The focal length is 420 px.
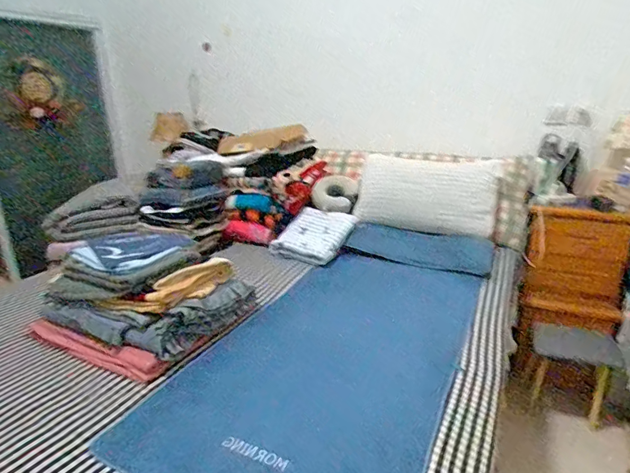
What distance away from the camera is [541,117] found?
2002 millimetres

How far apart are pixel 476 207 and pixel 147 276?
1.479m

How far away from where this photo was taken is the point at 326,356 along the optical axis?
122.3 cm

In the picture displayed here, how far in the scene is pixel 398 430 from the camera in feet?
3.159

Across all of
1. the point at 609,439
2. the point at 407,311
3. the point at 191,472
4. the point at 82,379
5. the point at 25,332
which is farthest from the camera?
the point at 609,439

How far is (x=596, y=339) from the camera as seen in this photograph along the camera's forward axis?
184.8 centimetres

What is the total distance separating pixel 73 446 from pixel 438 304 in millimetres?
1147

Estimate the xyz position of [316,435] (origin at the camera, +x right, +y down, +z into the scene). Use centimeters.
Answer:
(0.4, 45.1, 94.3)

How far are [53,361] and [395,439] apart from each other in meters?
0.923

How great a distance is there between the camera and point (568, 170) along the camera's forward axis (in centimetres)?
202.9

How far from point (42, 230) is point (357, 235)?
1544 mm

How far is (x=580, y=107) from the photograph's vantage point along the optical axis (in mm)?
1912

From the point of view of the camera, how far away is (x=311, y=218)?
189.7cm

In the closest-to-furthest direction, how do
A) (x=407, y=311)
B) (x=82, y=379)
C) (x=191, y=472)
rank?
1. (x=191, y=472)
2. (x=82, y=379)
3. (x=407, y=311)

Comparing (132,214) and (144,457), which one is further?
(132,214)

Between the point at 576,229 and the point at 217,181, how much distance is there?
5.224ft

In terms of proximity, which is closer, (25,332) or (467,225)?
(25,332)

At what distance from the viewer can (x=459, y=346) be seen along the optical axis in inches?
48.57

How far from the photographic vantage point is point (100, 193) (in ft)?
6.417

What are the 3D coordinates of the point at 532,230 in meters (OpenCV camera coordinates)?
(0.970, -0.027, 1.851)

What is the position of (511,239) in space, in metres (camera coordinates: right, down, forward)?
(0.926, 0.016, 1.958)

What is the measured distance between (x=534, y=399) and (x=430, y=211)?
1001 millimetres

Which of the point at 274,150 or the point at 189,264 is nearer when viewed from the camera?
the point at 189,264
